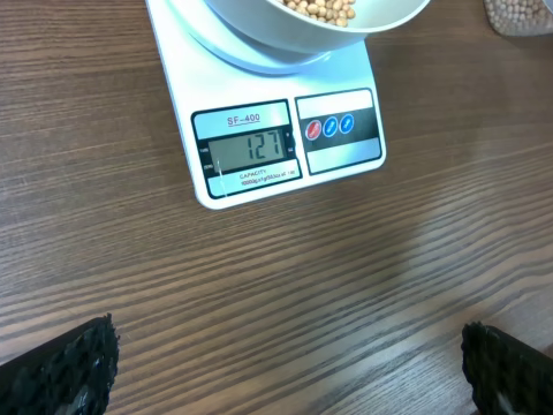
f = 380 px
For the log: distance between the point at (157, 363) and the point at (143, 318)? Measure in cm. Just the number.
2.9

For the log: distance between the point at (103, 386) and the point at (470, 83)? Measure in cm. Just the number.
38.5

For the log: distance between the point at (242, 89) and the point at (480, 157)? Measure in cm. Just the number.
24.6

When you look at this picture and think about how far things are from the camera, which would you say is nearer, the point at (484, 208) or the point at (143, 318)?
point at (143, 318)

Depth order question: does the point at (480, 157) come after the point at (157, 363) going away from the camera? Reply YES or NO.
YES

Find the distance between the point at (470, 83) and the camera. Measure in cm. Just the number.
35.2

